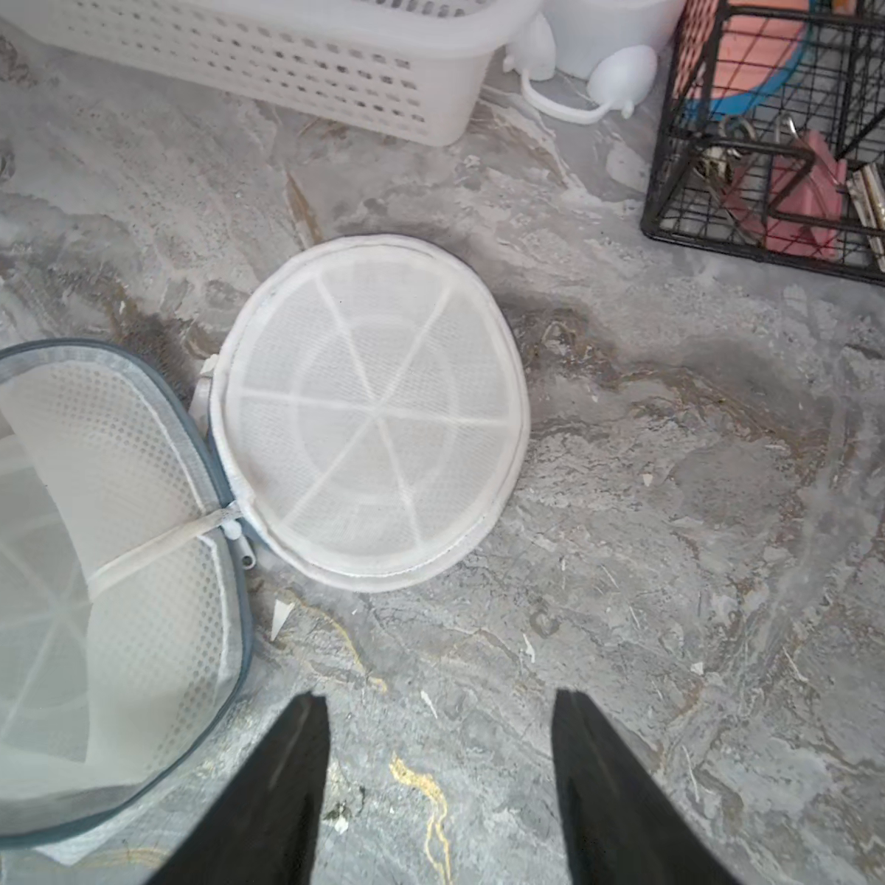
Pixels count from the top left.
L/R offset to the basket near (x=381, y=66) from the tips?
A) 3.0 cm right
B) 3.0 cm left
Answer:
B)
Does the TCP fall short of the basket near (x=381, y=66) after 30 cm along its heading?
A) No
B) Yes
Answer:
A)
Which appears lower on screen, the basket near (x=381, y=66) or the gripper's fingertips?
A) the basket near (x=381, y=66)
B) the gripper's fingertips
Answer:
B)
